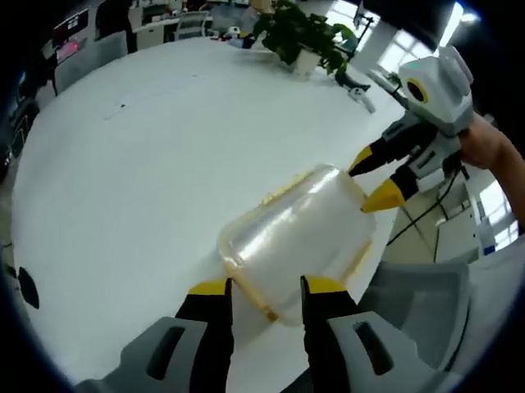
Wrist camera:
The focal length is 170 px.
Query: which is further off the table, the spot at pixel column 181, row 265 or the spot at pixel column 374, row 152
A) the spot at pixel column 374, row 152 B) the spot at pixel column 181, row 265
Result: A
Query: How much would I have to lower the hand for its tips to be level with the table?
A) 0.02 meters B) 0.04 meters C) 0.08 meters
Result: C
